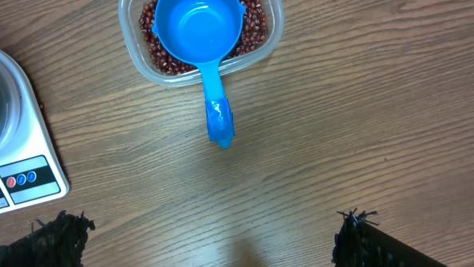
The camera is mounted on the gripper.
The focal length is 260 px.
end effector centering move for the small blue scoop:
left by 0.019 m; up by 0.072 m
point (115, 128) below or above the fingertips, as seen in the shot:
above
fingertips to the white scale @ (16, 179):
0.354 m
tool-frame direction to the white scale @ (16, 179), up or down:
down
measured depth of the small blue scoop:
0.292 m
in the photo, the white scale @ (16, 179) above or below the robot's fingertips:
above
